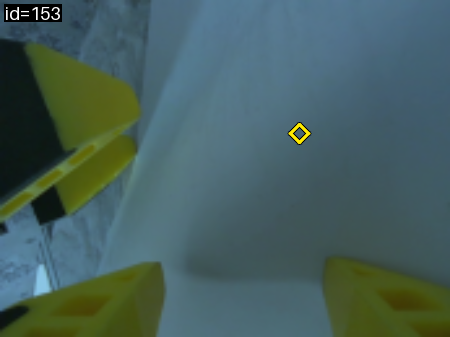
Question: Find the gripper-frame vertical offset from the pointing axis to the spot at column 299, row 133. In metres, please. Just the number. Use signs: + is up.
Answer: 0.036

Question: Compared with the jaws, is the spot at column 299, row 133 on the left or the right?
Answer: right

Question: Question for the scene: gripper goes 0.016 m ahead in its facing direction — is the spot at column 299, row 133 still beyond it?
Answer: Yes.

